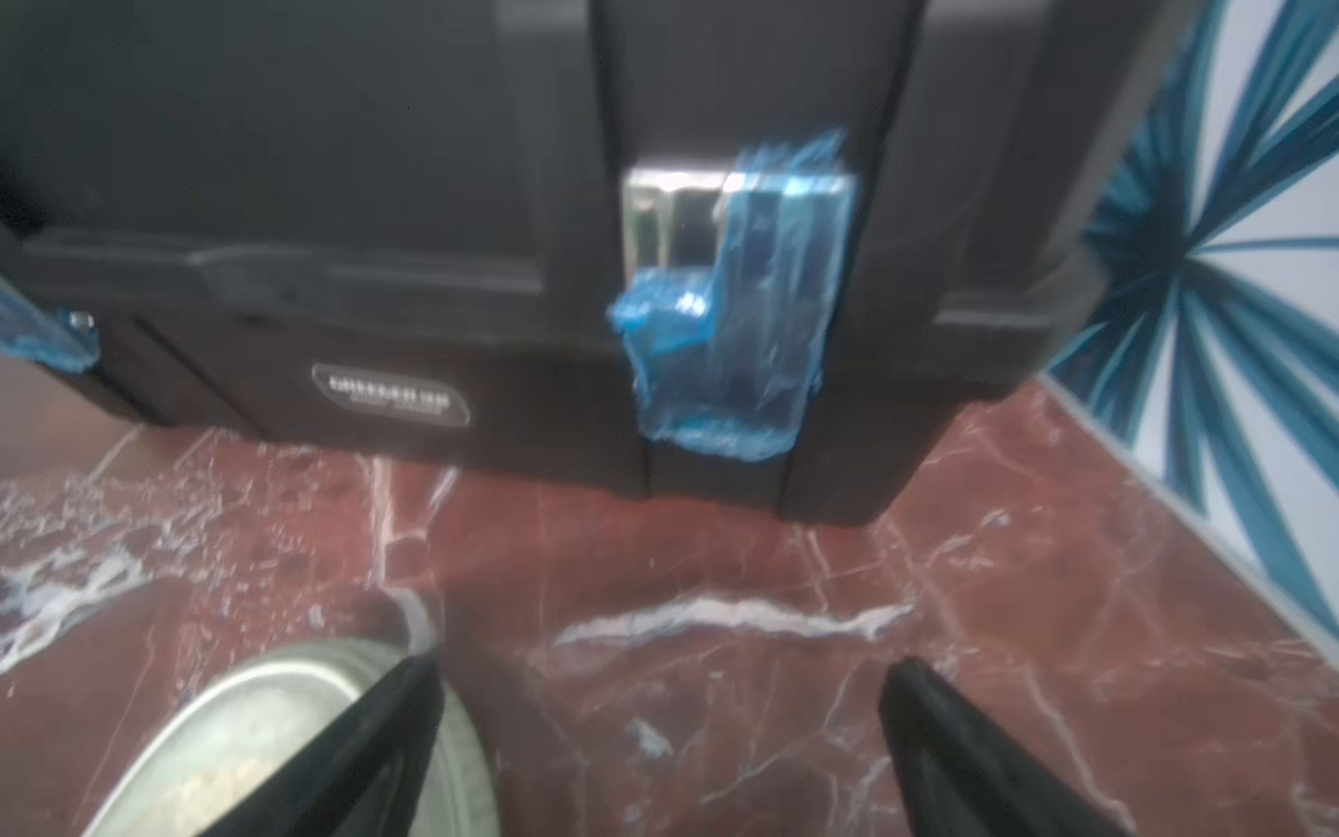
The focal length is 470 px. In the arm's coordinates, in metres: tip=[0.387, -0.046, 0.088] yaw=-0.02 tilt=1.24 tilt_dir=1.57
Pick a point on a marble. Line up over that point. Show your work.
Marble: pixel (667, 646)
Spot straight below the gripper: (671, 761)
Error right in the image ≈ -0.002 m
Error up in the image ≈ 0.032 m
Image right, in the arm's axes = (cos(yaw), sin(yaw)) = (cos(-0.02), sin(-0.02)) = (1.000, -0.020)
Image up, in the arm's axes = (-sin(yaw), cos(yaw)) = (0.020, 1.000)
Move = error right × image right + error up × image up = -0.002 × (1.000, -0.020) + 0.032 × (0.020, 1.000) = (-0.001, 0.032) m
Target = tip + move = (0.387, -0.046) + (-0.001, 0.032) = (0.386, -0.014) m
Length of the move = √((-0.001)² + 0.032²) = 0.032 m
Already lined up (within 0.02 m)? 0.032 ≥ 0.02, so no
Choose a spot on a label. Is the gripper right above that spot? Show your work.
Label: pixel (397, 396)
Spot straight below the gripper: (671, 761)
Error right in the image ≈ -0.099 m
Error up in the image ≈ 0.095 m
Image right, in the arm's axes = (cos(yaw), sin(yaw)) = (cos(-0.02), sin(-0.02)) = (1.000, -0.020)
Image up, in the arm's axes = (-sin(yaw), cos(yaw)) = (0.020, 1.000)
Move = error right × image right + error up × image up = -0.099 × (1.000, -0.020) + 0.095 × (0.020, 1.000) = (-0.097, 0.097) m
Target = tip + move = (0.387, -0.046) + (-0.097, 0.097) = (0.290, 0.051) m
Length of the move = √((-0.097)² + 0.097²) = 0.137 m
Lined up (within 0.02 m)? 0.137 ≥ 0.02, so no
